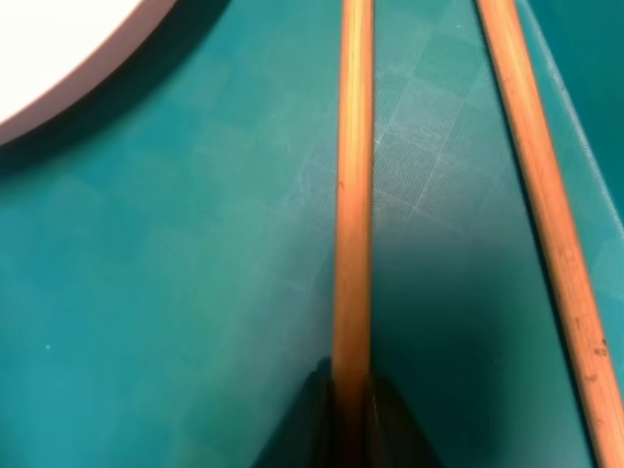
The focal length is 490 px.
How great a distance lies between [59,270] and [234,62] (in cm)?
6.1

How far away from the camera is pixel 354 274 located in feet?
0.325

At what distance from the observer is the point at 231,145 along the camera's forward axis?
0.358ft

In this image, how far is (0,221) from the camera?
0.117 m

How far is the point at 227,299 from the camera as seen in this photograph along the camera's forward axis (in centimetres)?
10.7

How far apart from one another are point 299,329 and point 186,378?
2.6 cm

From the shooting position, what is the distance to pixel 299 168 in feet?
0.349

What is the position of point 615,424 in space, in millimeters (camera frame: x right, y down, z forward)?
(58, 36, 90)

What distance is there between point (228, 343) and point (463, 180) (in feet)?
0.198

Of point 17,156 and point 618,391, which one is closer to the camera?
point 618,391

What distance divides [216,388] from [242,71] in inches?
2.72

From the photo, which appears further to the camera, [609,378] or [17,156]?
[17,156]

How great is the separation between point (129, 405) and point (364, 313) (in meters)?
0.054

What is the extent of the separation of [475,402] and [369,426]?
3.0 cm

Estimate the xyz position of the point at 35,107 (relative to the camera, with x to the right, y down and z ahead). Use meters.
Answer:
(-0.053, -0.025, 0.098)

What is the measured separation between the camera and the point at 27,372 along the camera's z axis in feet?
0.369

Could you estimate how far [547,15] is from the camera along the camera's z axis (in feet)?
0.326

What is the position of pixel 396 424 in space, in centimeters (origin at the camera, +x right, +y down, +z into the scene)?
(1.2, 2.8, 7.1)

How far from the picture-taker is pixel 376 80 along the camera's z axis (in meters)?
0.105

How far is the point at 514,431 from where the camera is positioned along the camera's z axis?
9.5 centimetres
